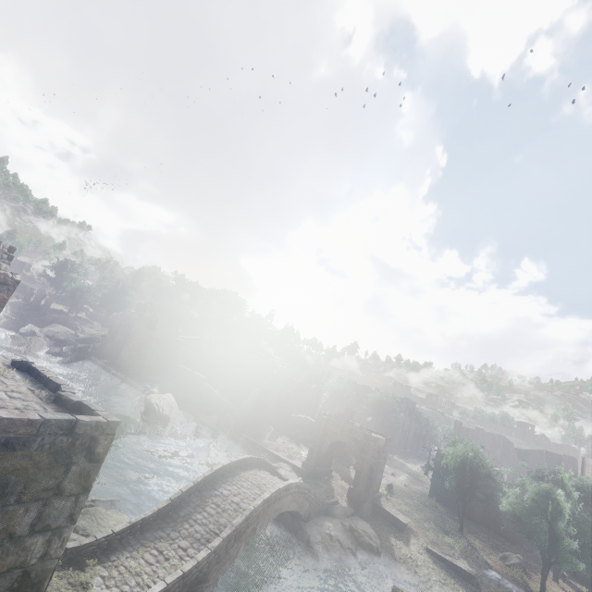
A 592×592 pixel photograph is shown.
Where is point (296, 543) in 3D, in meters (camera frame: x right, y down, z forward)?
(0.03, 16.71, 19.98)

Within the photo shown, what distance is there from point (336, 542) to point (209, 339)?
4869 centimetres

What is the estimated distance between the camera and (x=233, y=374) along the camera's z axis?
179 feet

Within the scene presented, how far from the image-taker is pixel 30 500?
561 centimetres

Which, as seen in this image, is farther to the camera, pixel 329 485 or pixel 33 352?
pixel 33 352

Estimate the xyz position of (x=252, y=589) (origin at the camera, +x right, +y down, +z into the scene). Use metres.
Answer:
(-2.31, 15.81, 15.93)

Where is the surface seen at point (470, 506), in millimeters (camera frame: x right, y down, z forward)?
(21814, 26327, 37031)

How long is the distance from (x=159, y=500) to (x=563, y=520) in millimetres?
29857

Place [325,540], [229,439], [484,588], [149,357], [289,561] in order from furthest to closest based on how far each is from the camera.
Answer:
1. [149,357]
2. [229,439]
3. [484,588]
4. [325,540]
5. [289,561]

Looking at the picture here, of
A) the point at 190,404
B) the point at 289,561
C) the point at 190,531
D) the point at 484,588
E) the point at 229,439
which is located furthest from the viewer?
the point at 190,404

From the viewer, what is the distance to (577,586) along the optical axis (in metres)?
28.7

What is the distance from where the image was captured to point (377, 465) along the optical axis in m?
27.0

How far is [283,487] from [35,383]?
14600 mm

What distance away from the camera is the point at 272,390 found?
140ft

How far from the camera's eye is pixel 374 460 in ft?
89.8

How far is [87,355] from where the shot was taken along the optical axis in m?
49.5

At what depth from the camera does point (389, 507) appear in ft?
93.2

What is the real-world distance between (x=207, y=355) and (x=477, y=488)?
46275 mm

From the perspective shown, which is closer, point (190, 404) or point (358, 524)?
point (358, 524)

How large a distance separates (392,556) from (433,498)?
17136 mm

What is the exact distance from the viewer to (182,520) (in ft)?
50.1

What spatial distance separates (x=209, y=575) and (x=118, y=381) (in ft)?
122
